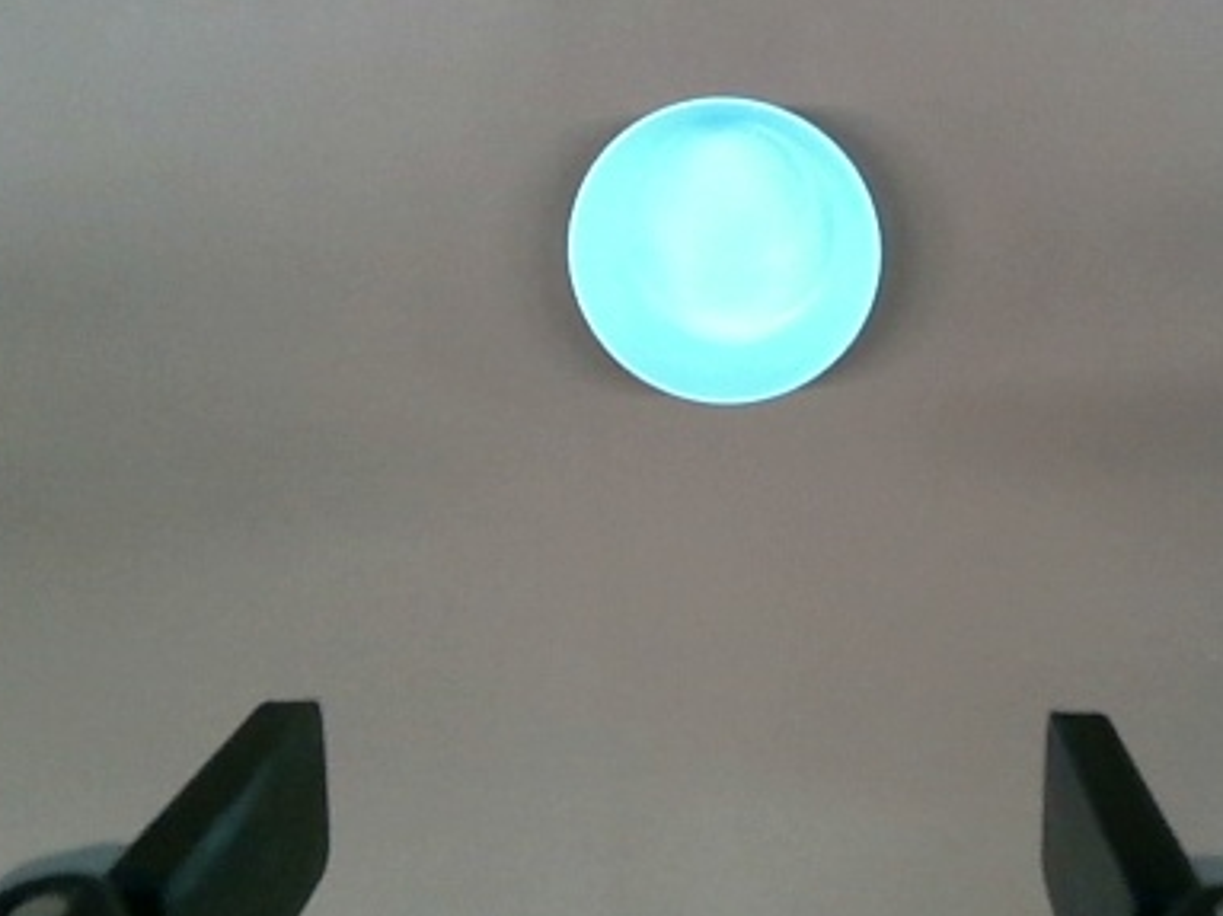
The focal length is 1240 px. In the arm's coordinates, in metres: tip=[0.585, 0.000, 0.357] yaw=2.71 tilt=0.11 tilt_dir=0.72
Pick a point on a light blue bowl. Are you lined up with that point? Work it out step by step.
Light blue bowl: pixel (723, 218)
Where the gripper would land: (780, 246)
Offset right in the picture ≈ -0.024 m
Offset up in the picture ≈ 0.012 m
Picture right, in the arm's axes = (cos(yaw), sin(yaw)) = (cos(2.71), sin(2.71)) = (-0.908, 0.418)
Picture up, in the arm's axes = (-sin(yaw), cos(yaw)) = (-0.418, -0.908)
Move = offset right · picture right + offset up · picture up = -0.024 · (-0.908, 0.418) + 0.012 · (-0.418, -0.908) = (0.017, -0.021) m
Target = tip + move = (0.585, 0.000) + (0.017, -0.021) = (0.602, -0.021) m
Distance to move = √(0.017² + (-0.021)²) = 0.027 m
Lined up (within 0.02 m)? 0.027 ≥ 0.02, so no
